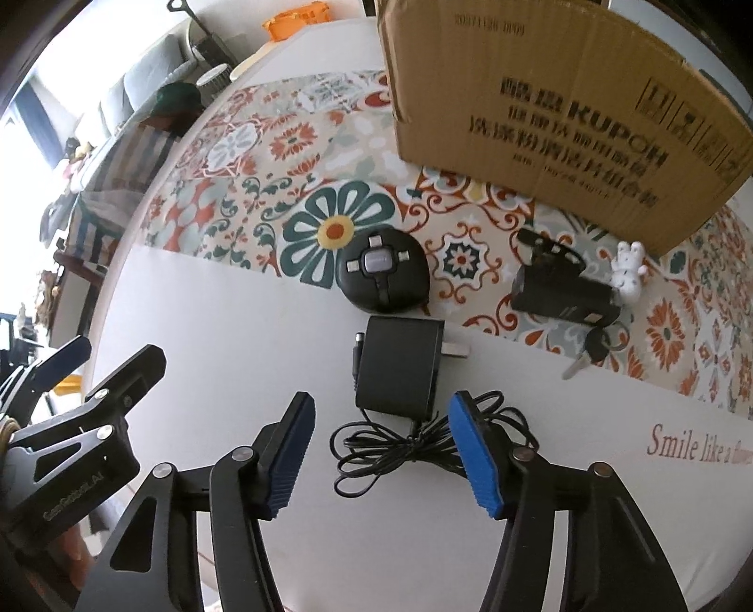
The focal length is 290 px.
| key (x, y) | (588, 355) |
| the black power adapter_width | 4.2cm |
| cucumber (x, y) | not in this picture |
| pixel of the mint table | no mint table in view |
| depth at the open cardboard box at (556, 108) | 10.0cm |
